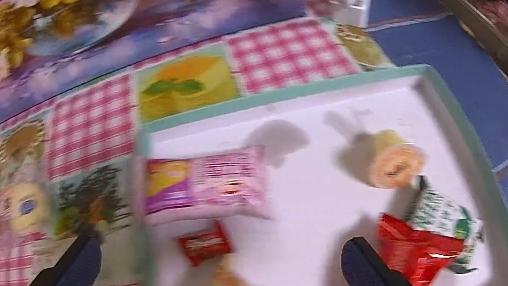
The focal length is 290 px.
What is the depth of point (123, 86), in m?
0.33
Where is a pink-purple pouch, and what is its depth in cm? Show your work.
Position in the image: (222, 185)
Opposite edges: (136, 194), (266, 181)
Span in pixels = √((266 − 136)² + (194 − 181)²) = 131 px
Real span ≈ 9.8 cm
Distance = focal length × real span ÷ span in pixels = 290 × 9.8 ÷ 131 = 21.7 cm
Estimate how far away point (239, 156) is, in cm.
21.5
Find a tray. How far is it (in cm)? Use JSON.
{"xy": [314, 137], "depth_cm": 24.3}
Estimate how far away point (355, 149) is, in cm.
23.0
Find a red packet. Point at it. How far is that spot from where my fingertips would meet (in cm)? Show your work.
Where the fingertips would meet: at (220, 231), depth ≈ 12.9 cm
Red packet: at (207, 244), depth ≈ 20.0 cm
Forward = object depth − fingertip depth = 20.0 − 12.9 = 7.1 cm
Right of the fingertips ≈ -0.9 cm
Down from the fingertips ≈ 2.9 cm
Total distance = √(forward² + right² + down²) = √(7.1² + (-0.9)² + 2.9²) = 7.7 cm
